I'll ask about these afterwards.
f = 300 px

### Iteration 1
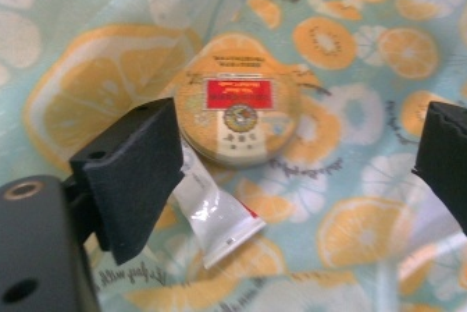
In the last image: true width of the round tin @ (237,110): 72 mm

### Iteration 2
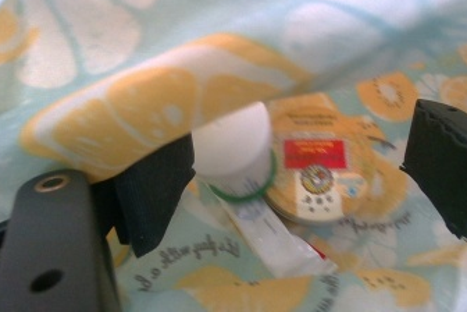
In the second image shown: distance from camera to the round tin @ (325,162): 177 mm
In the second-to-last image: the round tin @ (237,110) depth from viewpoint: 167 mm
